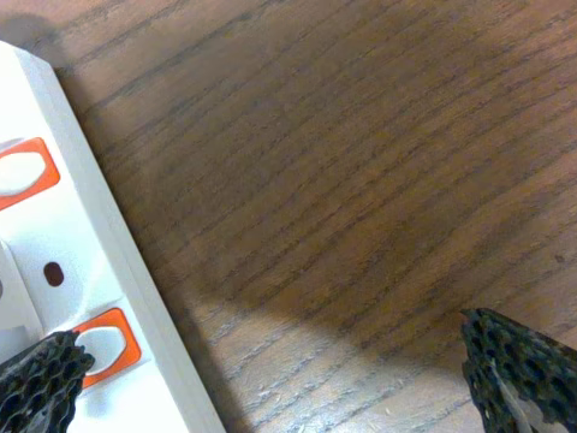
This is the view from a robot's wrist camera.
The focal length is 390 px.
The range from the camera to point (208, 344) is twelve centimetres.
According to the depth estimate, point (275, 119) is eleven centimetres from the camera.
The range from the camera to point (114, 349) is ten centimetres.
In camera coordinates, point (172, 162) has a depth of twelve centimetres.
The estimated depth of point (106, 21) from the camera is twelve centimetres.
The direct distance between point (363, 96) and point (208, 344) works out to nine centimetres.
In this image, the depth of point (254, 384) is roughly twelve centimetres.
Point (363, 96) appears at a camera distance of eleven centimetres.
